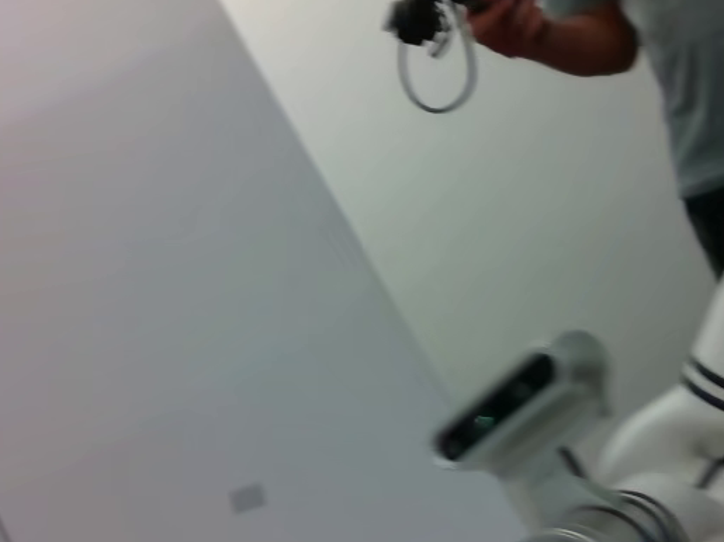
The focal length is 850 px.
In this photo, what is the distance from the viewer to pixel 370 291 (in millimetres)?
797

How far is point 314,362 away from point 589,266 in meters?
1.815

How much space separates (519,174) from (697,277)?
1.961ft

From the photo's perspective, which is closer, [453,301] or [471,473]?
[471,473]

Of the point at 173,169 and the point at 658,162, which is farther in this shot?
the point at 658,162

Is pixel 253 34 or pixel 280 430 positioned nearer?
pixel 280 430

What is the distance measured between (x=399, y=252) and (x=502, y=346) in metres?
0.406

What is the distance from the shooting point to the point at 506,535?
2.584ft

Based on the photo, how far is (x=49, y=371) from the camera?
2.563 feet

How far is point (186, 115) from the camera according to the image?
800mm

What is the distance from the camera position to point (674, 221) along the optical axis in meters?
2.459

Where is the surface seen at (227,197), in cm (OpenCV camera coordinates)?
(-12.5, -6.9, 79.6)

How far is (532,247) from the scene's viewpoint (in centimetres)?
245.0

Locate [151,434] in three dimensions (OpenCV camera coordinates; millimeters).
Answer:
(-193, 150, 781)

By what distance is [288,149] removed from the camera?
803 millimetres

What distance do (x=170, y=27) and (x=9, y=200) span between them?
0.218 meters

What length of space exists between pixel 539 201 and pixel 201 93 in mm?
1760

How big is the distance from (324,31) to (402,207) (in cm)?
52.8

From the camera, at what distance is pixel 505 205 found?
7.989 ft

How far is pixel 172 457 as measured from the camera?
78.0 cm

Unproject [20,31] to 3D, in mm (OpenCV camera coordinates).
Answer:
(-313, -220, 798)
